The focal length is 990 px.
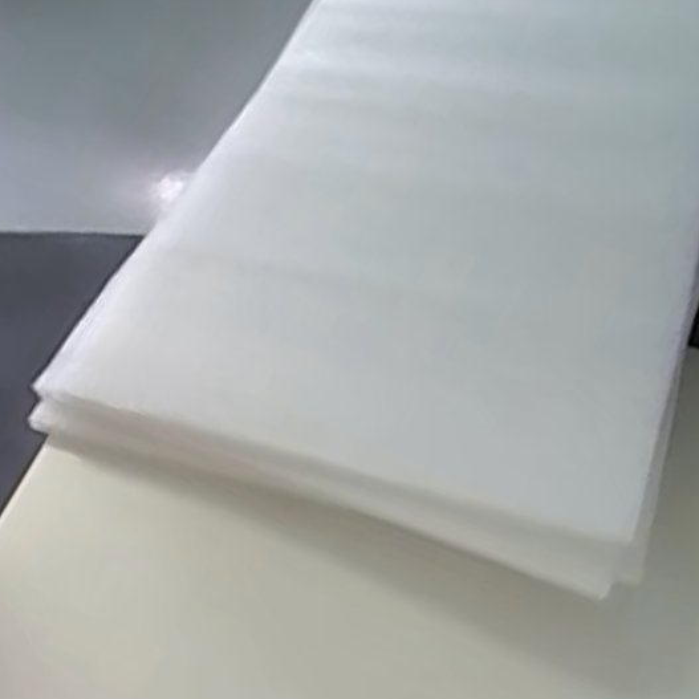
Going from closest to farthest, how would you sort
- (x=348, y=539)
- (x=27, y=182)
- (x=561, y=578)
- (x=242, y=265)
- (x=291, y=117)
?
(x=561, y=578) < (x=348, y=539) < (x=242, y=265) < (x=291, y=117) < (x=27, y=182)

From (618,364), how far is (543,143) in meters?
0.134

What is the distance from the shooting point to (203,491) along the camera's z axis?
43.7 cm

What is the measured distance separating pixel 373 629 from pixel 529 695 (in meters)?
0.070

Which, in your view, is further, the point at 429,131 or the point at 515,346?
the point at 429,131

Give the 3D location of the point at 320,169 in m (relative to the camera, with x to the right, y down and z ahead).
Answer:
(-0.015, -0.091, 0.501)

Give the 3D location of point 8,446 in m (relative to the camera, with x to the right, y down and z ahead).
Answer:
(-0.291, 0.083, 0.853)

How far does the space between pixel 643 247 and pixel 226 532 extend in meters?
0.219

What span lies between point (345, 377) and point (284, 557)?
0.084 meters

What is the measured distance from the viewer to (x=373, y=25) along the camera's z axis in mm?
592

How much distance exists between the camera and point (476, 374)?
426 mm

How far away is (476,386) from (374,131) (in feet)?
0.544

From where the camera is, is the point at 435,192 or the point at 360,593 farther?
the point at 435,192

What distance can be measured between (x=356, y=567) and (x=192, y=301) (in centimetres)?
14.6

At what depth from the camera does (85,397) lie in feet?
1.442

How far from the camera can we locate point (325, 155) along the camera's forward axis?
20.07 inches

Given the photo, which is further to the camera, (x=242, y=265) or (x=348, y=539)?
(x=242, y=265)

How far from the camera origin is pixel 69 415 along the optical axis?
17.79 inches

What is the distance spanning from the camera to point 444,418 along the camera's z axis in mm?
422

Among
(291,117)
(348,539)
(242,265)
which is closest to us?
(348,539)

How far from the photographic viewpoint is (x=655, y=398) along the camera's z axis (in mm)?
395

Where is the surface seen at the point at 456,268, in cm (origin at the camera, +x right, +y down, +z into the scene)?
(4.8, -3.6, 44.6)

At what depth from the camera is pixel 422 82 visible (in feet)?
1.766
